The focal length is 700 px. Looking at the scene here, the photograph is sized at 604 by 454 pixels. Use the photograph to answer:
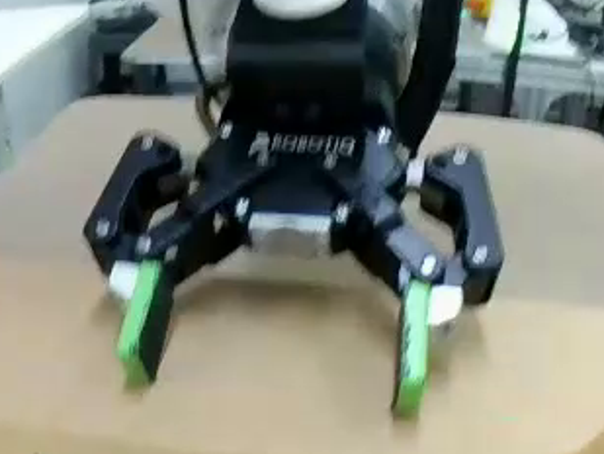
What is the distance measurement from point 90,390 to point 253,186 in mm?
85

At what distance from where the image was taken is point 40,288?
0.262 m

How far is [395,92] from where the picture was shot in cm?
25.2

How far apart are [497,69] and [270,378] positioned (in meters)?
1.004

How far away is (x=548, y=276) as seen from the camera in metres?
0.431

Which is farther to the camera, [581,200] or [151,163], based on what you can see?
[581,200]

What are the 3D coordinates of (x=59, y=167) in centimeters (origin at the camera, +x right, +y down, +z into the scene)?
(-19.9, -5.3, 56.2)

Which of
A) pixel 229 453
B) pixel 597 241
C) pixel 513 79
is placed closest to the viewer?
pixel 229 453

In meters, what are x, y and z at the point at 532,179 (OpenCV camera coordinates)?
(0.190, -0.043, 0.564)

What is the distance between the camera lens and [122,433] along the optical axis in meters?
0.199

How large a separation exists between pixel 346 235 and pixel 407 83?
0.076 m

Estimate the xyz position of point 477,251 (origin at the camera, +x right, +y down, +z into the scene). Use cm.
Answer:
(5.3, 0.6, 20.6)

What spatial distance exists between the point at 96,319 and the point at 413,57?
155mm

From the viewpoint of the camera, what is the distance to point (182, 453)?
193mm

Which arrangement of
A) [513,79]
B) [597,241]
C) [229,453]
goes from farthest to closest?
[513,79]
[597,241]
[229,453]

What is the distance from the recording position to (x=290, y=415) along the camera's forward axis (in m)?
0.206

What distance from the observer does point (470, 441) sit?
0.197m

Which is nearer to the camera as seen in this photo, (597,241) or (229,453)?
(229,453)

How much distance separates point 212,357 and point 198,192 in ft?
0.179

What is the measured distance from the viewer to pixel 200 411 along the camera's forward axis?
20.7 cm

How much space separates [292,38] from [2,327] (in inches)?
5.74

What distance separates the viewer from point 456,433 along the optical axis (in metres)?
0.200

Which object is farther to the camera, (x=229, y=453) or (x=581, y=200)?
(x=581, y=200)
